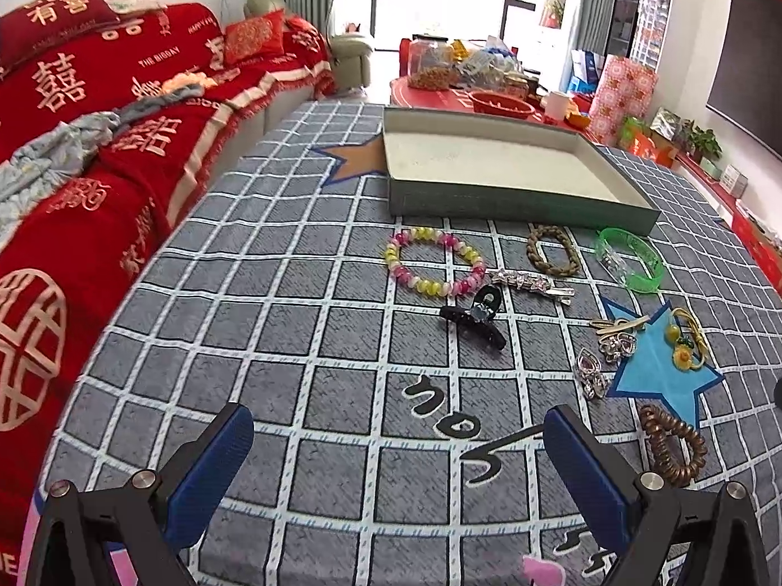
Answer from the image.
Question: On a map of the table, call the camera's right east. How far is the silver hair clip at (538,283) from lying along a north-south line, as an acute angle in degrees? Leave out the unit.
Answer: 79

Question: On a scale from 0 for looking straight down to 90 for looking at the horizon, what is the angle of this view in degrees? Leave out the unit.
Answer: 44

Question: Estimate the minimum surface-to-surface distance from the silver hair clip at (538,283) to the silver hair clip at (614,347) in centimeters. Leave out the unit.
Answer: 4

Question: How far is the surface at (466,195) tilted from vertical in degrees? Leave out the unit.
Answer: 4

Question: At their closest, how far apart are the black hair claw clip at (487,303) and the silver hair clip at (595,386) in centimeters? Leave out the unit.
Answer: 5

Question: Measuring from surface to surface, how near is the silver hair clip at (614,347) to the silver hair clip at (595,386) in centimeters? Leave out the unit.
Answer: 1

